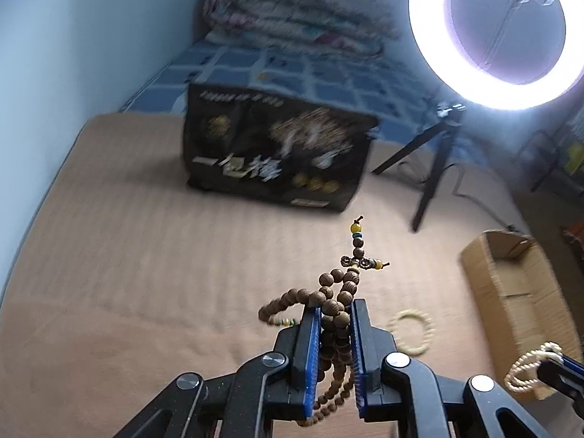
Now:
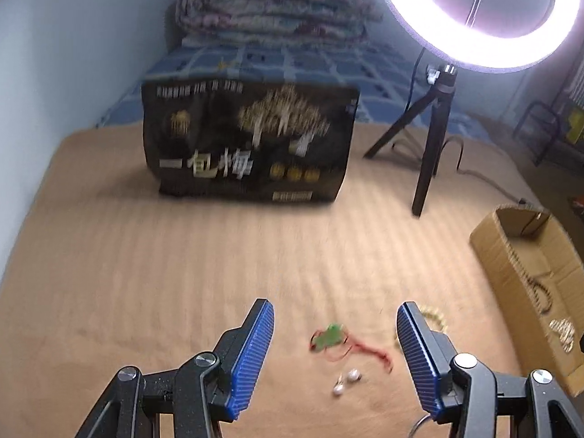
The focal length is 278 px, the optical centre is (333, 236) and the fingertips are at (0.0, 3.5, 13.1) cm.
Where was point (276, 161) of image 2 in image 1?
[301, 171]
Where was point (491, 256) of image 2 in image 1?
[476, 273]
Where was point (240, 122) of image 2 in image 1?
[273, 132]
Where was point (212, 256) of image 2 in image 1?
[236, 248]
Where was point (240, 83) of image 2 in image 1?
[281, 100]
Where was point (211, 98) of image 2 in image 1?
[250, 108]
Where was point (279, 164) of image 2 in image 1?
[303, 175]
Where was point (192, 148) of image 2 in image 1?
[227, 150]
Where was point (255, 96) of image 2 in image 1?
[291, 113]
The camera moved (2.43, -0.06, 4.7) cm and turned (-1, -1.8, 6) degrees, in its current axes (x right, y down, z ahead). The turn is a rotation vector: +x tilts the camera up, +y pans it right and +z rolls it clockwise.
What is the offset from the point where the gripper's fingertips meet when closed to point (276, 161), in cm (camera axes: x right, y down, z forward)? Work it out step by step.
Match in image 1: (301, 171)
Lens distortion: small
With the camera's turn undone = (301, 171) rotated by (1, 1.8, -6) degrees = (303, 169)
Parallax in x = 303 - 276 = 27 px
Pixels from centre = 303 - 333 = -30 px
Depth = (focal length × move right - pixels from centre × move ahead) / parallax = (278 × 2.43 - (-30) × 4.7) / 27 = (675.54 - (-141)) / 27 = 816.54 / 27 = 30.2 cm
Right of the camera ≈ -6.5 cm
Down from the camera ≈ -8.5 cm
From the fingertips = (right, down, depth) - fingertips = (-6.5, -8.5, 30.2) - (0.0, 3.5, 13.1) = (-6.5, -12.0, 17.1) cm
Between the fingers? no
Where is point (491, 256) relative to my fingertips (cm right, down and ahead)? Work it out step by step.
Match in image 1: (476, 273)
Lens distortion: too large to triangulate
Depth by eye ≈ 31.1 cm
Right of the camera ≈ 19.9 cm
Down from the camera ≈ 2.6 cm
From the fingertips = (right, down, depth) - fingertips = (19.9, 2.6, 31.1) - (0.0, 3.5, 13.1) = (19.9, -0.9, 18.0) cm
Between the fingers? no
